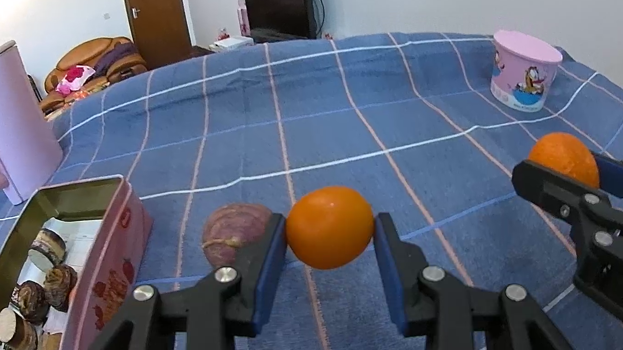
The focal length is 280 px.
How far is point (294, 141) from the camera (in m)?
0.277
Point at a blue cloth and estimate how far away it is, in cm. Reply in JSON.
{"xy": [382, 116], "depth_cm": 30.4}
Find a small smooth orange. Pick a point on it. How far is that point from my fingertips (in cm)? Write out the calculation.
Where the fingertips would meet: at (329, 223), depth ≈ 13.1 cm
Small smooth orange: at (331, 222), depth ≈ 10.5 cm
Ahead = object depth - fingertip depth = 10.5 - 13.1 = -2.6 cm
Right of the fingertips ≈ 0.1 cm
Down from the fingertips ≈ -0.7 cm
Straight-line distance = √(ahead² + right² + down²) = √((-2.6)² + 0.1² + (-0.7)²) = 2.7 cm
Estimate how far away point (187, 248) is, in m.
0.174
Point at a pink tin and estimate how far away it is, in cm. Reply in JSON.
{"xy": [525, 62], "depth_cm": 26.5}
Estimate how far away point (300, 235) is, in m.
0.107
